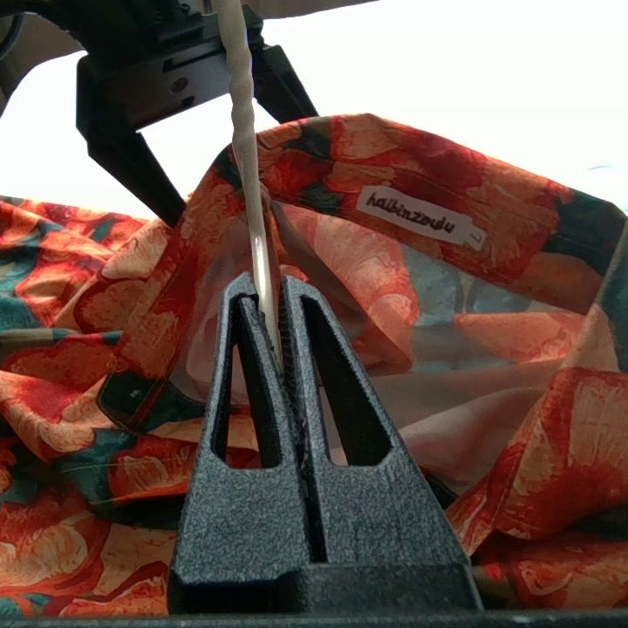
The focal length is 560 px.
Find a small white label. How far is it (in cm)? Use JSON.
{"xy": [391, 206], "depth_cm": 22.7}
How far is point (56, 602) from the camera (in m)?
0.215
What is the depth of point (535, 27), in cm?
63.9
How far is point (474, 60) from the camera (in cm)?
60.9
